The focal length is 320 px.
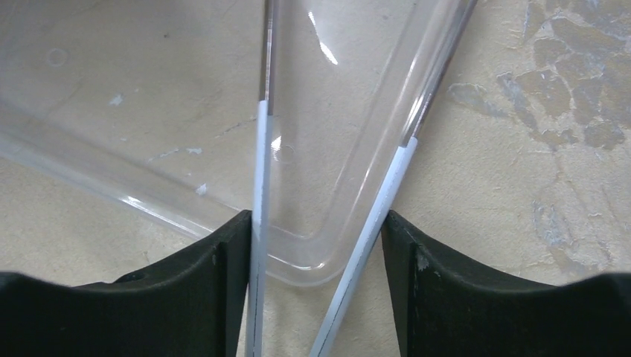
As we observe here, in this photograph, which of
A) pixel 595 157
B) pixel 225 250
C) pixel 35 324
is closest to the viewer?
pixel 35 324

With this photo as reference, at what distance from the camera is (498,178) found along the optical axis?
16.5 centimetres

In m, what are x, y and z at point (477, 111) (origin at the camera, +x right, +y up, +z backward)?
(0.082, 0.037, -0.168)

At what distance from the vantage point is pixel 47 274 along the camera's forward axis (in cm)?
17.4

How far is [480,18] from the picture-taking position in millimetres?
171

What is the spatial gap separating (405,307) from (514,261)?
0.088 meters

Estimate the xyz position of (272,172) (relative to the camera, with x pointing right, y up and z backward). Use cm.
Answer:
(-2.6, 0.5, -17.2)

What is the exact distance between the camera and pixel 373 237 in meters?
0.165

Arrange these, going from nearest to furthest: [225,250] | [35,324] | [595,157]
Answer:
[35,324] → [225,250] → [595,157]

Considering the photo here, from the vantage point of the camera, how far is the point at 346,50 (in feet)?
0.571

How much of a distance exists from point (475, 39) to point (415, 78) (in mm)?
39

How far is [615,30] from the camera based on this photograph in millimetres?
167

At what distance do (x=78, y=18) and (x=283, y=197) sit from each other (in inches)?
6.28

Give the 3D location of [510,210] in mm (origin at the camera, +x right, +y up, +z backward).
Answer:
(97, -14, -164)

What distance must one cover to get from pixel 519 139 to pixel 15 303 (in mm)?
193

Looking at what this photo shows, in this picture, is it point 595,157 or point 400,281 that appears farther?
point 595,157

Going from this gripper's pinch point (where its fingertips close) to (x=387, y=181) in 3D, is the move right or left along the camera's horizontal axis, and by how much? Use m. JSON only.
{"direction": "right", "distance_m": 0.036}

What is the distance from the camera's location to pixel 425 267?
8.7 centimetres

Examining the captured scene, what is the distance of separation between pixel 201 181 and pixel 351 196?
8.1 centimetres

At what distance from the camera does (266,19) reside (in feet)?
0.584

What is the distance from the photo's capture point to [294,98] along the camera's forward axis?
0.571ft

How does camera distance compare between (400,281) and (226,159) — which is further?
(226,159)

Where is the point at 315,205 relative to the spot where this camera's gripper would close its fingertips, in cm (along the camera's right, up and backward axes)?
(-0.1, 0.4, -2.0)

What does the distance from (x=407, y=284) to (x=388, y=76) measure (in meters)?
0.113

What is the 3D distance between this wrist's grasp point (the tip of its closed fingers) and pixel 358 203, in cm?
2.8

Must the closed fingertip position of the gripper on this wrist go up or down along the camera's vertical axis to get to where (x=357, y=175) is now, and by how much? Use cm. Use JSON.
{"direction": "up", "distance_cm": 1.9}
